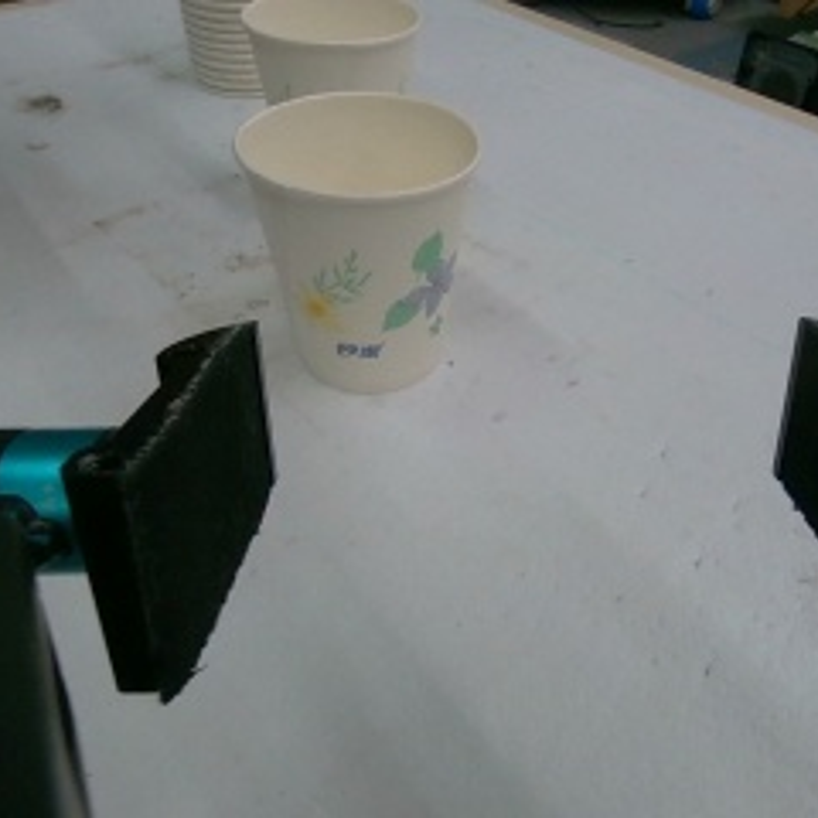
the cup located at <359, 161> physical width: 58 mm.
